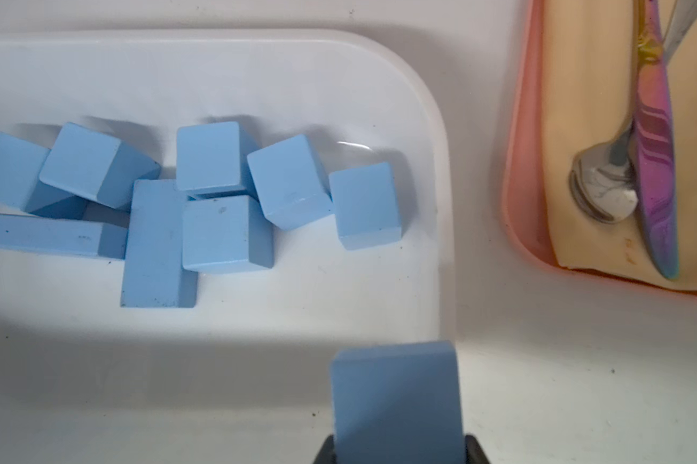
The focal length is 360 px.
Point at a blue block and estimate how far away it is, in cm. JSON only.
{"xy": [394, 384], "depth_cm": 8.5}
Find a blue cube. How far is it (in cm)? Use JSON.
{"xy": [287, 170], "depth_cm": 16.7}
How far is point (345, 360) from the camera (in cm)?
8.6
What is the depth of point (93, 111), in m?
0.175
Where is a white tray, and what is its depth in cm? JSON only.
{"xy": [73, 410], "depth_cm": 17.9}
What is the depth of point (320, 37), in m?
0.142
